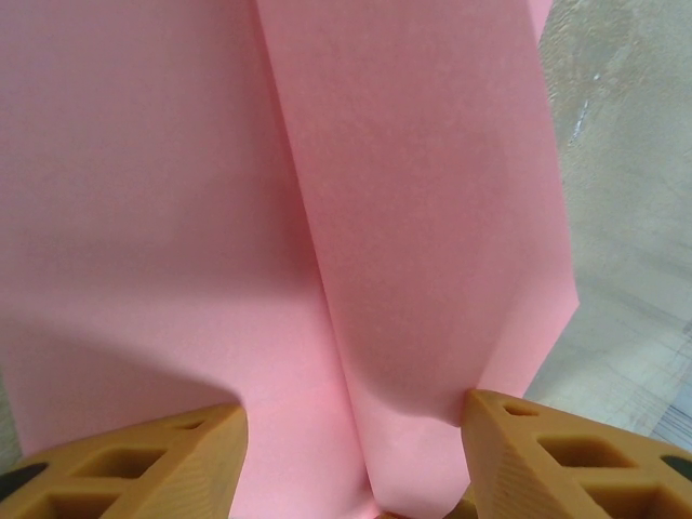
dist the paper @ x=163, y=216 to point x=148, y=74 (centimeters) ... 2.1
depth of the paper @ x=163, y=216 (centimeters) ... 6.6
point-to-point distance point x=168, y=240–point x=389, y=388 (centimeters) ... 5.5
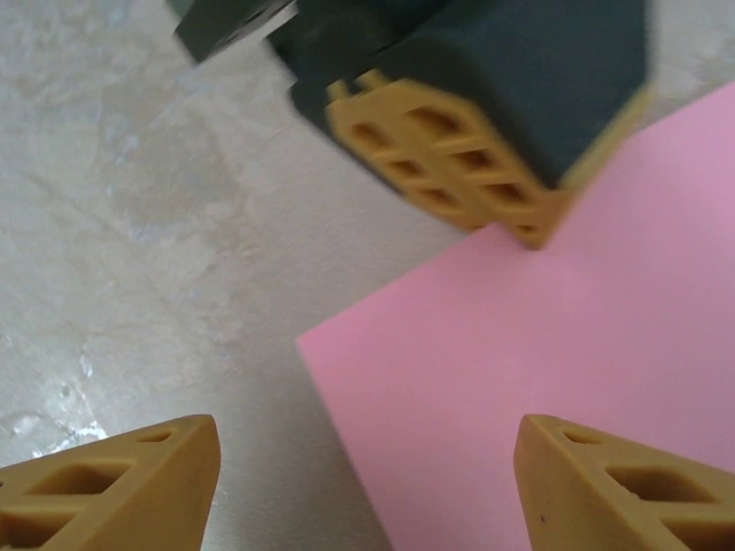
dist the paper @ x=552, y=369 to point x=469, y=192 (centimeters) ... 5.7
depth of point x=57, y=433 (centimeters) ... 13.1
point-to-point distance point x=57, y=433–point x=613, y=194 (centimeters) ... 18.3
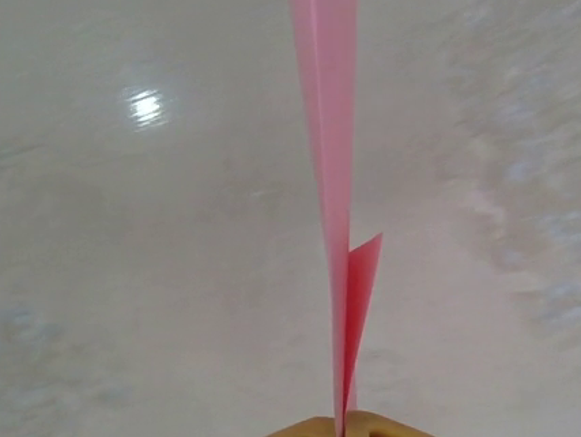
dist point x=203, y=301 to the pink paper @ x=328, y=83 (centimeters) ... 13.3
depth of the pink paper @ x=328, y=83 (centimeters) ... 28.5
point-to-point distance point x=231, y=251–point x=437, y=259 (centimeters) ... 10.7
